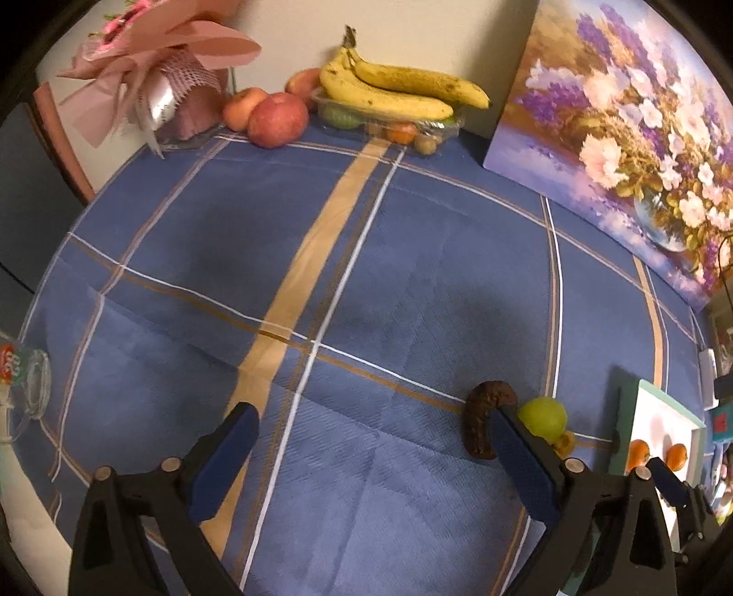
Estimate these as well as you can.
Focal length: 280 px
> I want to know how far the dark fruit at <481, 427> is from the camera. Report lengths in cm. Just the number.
16.8
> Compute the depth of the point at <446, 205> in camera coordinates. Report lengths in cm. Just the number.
26.3
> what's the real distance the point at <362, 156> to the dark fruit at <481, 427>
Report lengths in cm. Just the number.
29.7
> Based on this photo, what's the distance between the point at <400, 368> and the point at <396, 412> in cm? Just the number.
3.1
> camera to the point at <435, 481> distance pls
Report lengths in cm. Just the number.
16.9
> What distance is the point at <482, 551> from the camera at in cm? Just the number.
14.7
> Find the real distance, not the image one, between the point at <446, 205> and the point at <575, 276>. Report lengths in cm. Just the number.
16.5
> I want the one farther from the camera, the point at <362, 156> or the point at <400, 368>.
point at <362, 156>
